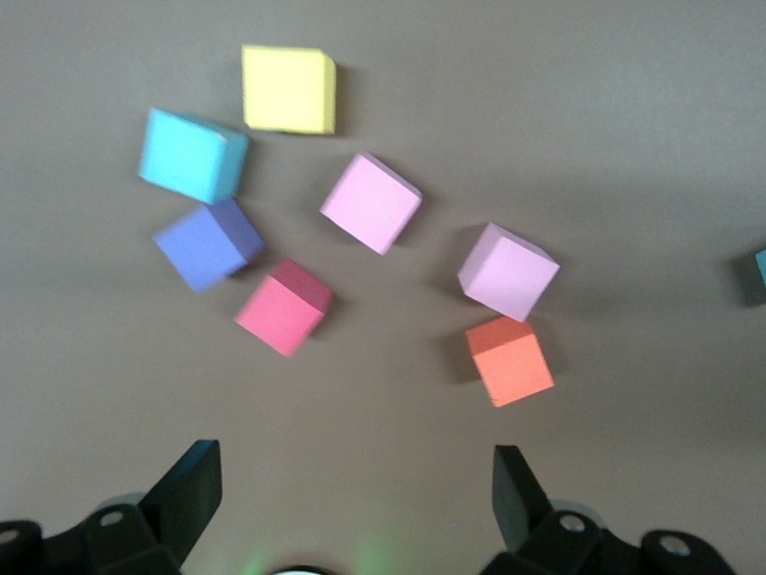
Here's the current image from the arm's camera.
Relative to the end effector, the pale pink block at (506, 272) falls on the right.
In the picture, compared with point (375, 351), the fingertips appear lower.
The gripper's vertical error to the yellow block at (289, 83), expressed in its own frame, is 20.9 centimetres up.
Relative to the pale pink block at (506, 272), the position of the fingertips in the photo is lower.
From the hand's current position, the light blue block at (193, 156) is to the left.
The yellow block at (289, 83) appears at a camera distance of 36.5 centimetres.
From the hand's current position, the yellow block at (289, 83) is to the left.
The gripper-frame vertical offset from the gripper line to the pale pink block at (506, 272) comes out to 5.8 centimetres up.
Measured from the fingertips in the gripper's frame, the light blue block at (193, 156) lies 15.3 centimetres left, 15.6 centimetres up and 23.8 centimetres forward.
